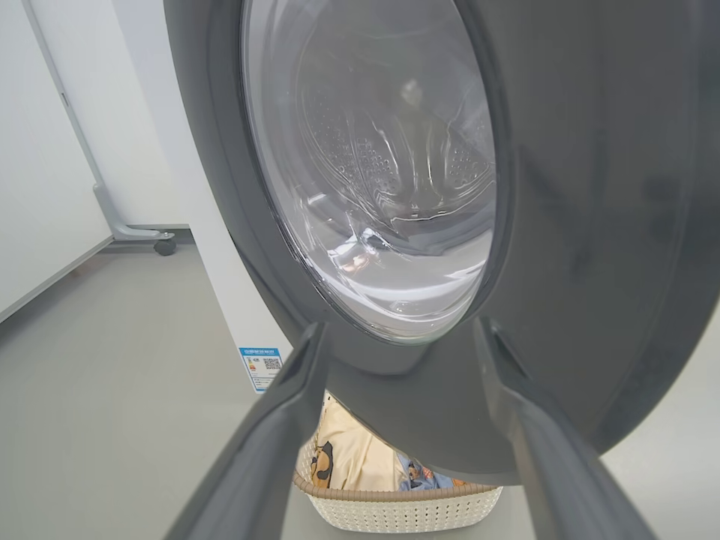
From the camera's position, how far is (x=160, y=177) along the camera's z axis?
1.161 meters

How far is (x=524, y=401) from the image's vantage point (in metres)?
0.075

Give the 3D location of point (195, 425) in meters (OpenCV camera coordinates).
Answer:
(-0.285, 0.271, 0.655)

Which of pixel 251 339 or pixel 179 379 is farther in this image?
pixel 179 379

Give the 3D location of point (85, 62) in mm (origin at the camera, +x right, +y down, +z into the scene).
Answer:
(-706, -534, 1010)

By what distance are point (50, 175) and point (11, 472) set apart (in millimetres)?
756

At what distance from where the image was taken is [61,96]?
1.054 metres

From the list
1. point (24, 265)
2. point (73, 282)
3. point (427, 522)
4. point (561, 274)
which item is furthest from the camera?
point (73, 282)

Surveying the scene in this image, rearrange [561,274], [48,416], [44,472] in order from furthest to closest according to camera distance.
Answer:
[48,416], [44,472], [561,274]

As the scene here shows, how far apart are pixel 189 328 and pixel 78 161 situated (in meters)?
0.638

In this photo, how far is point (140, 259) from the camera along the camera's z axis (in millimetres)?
1218

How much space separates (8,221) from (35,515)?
705 mm

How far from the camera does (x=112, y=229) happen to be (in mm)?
1232

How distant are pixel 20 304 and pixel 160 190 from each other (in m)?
0.463

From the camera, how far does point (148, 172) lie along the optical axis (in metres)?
1.156

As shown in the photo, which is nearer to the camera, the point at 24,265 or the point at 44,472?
the point at 44,472

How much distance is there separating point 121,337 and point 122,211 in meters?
0.527

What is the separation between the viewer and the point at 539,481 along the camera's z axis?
0.205 feet

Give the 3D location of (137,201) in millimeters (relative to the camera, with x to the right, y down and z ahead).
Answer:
(-685, -211, 1212)

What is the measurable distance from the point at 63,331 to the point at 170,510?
61.4 centimetres

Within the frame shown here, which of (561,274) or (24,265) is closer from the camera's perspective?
(561,274)

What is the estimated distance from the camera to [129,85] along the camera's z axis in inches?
40.33

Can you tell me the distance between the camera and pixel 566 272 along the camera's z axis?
0.129 m
